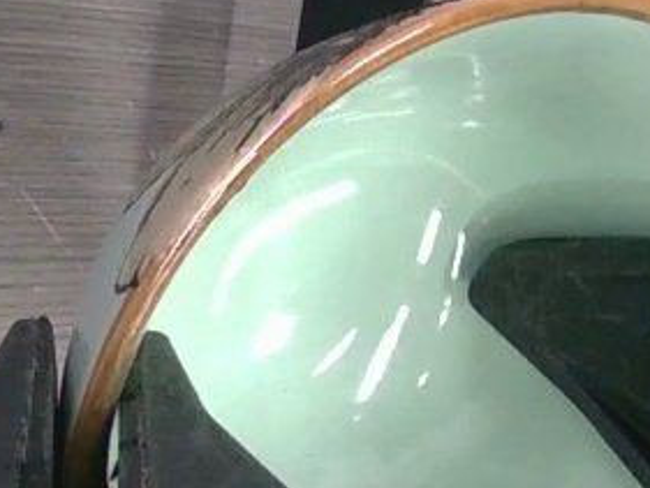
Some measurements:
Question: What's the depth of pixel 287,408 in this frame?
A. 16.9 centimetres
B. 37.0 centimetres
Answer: A. 16.9 centimetres

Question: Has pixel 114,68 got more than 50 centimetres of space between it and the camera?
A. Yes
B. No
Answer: B. No

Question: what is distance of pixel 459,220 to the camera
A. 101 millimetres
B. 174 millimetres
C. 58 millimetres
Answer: B. 174 millimetres

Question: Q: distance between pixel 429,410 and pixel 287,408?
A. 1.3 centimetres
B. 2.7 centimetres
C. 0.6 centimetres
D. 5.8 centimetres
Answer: B. 2.7 centimetres

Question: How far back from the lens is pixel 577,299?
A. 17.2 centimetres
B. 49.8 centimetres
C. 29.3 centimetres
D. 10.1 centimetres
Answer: A. 17.2 centimetres

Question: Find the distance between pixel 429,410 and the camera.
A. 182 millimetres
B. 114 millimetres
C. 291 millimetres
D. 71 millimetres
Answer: A. 182 millimetres

